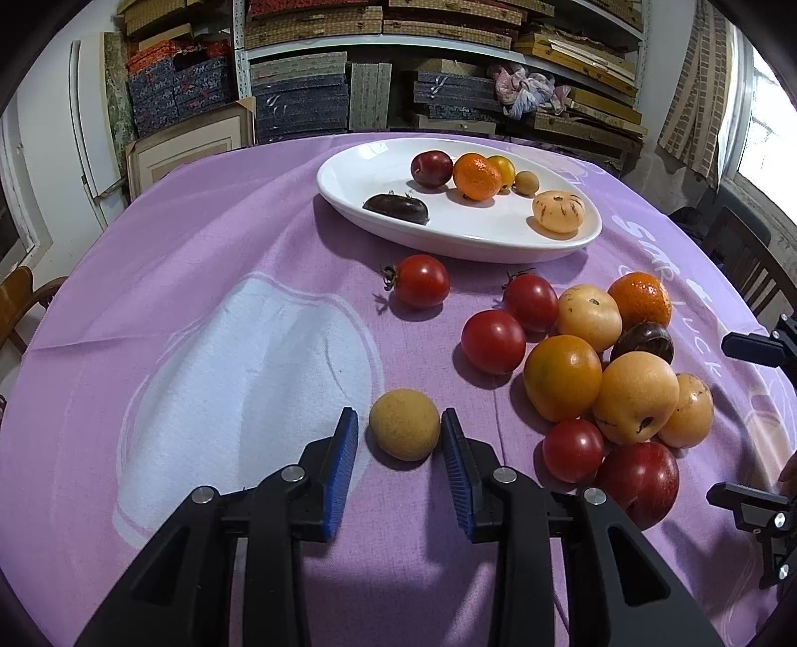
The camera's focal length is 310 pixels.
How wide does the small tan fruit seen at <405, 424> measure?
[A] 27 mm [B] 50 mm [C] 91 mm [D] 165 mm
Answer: [A]
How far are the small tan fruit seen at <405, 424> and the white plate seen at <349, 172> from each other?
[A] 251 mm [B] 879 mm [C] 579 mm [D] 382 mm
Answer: [A]
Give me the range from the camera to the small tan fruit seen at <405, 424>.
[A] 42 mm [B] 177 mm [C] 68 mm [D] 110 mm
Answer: [D]
